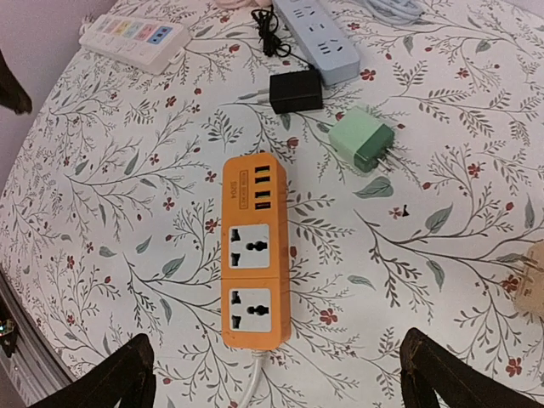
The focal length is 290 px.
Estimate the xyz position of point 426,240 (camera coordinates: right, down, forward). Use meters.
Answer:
(0.126, 0.031, 0.216)

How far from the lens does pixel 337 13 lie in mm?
306

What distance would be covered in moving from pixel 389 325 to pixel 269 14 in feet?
1.177

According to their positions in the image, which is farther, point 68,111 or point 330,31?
point 68,111

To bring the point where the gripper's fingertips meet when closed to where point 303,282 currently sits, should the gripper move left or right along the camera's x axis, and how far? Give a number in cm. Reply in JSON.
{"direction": "right", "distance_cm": 2.4}

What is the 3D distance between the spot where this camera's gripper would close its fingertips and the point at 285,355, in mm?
149

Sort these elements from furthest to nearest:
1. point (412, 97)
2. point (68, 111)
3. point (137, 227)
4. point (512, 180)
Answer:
point (68, 111)
point (137, 227)
point (412, 97)
point (512, 180)

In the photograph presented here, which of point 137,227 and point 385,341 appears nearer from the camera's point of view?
point 385,341

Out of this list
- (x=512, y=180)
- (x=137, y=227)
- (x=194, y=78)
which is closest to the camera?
(x=512, y=180)

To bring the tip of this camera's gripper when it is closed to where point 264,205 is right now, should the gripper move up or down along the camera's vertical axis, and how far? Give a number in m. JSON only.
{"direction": "up", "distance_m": 0.050}

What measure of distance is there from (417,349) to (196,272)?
0.720 feet

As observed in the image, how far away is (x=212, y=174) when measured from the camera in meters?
0.287

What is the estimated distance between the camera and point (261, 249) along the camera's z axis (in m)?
0.220

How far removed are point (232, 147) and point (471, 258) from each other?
0.811 feet

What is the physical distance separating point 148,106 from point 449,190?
0.360 m

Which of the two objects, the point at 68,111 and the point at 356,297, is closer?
the point at 356,297

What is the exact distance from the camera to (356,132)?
0.752ft

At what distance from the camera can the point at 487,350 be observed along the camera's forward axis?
0.572 ft

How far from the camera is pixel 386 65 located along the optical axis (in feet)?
0.880

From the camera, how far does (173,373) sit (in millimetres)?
241

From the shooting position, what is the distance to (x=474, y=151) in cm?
22.1

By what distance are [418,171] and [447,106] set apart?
0.080m

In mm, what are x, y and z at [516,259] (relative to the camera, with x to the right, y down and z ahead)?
(210, 49, 186)

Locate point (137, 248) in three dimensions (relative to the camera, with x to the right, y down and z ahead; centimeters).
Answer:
(-14.7, 5.0, 28.9)

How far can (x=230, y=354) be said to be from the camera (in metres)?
0.233

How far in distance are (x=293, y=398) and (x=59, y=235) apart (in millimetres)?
365

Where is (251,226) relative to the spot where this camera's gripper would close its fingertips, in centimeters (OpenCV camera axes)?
(-1.8, -3.4, 13.4)
